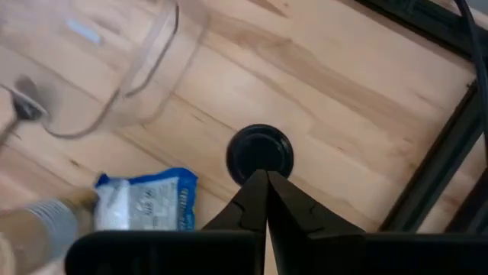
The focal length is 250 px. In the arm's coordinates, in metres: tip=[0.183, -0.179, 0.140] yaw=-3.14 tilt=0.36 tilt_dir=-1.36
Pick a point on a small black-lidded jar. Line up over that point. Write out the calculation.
Small black-lidded jar: at (259, 151)
Where the gripper would land: (265, 155)
Error right in the picture ≈ -0.004 m
Error up in the picture ≈ 0.010 m
Picture right, in the arm's axes = (cos(yaw), sin(yaw)) = (cos(-3.14), sin(-3.14)) = (-1.000, -0.002)
Picture up, in the arm's axes = (-sin(yaw), cos(yaw)) = (0.002, -1.000)
Move = error right × picture right + error up × picture up = -0.004 × (-1.000, -0.002) + 0.010 × (0.002, -1.000) = (0.004, -0.010) m
New position = tip + move = (0.183, -0.179) + (0.004, -0.010) = (0.187, -0.189) m
Distance to move = √(0.004² + (-0.010)²) = 0.011 m
Lined up already (within 0.02 m)? 0.011 < 0.02, so yes
